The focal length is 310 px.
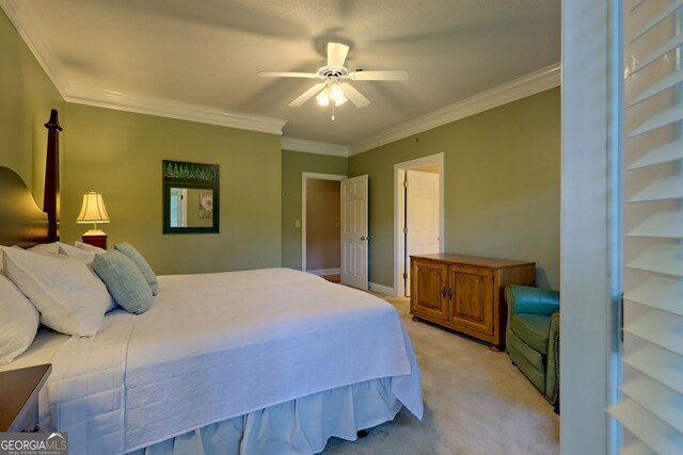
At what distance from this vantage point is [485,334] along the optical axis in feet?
9.78

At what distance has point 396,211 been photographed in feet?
15.8

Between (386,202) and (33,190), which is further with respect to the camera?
(386,202)

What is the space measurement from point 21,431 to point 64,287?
28.8 inches

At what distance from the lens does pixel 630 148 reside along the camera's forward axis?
18.2 inches

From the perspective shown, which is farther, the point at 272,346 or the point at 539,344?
the point at 539,344

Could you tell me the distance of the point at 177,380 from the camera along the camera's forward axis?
1.25m

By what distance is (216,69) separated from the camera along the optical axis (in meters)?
2.93

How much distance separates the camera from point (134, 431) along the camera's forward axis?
1181 mm

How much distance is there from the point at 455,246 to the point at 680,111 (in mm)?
3738

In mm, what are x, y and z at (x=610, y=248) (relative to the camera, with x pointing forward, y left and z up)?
(486, -420, -33)

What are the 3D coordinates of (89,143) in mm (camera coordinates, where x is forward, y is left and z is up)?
(3441, 2786, 931)

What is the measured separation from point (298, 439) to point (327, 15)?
2561 millimetres

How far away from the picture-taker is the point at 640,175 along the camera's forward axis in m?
0.45

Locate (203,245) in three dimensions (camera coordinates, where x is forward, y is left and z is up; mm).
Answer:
(4051, 1795, -236)

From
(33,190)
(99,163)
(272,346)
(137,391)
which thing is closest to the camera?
(137,391)

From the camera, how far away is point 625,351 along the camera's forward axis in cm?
47

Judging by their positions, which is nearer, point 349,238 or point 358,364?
point 358,364

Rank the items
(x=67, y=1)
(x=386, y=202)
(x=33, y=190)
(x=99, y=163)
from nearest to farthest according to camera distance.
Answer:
(x=67, y=1), (x=33, y=190), (x=99, y=163), (x=386, y=202)

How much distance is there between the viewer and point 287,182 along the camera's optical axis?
17.8 ft

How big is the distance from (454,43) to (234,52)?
5.93 feet

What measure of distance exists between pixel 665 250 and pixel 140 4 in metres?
2.84

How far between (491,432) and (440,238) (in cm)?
259
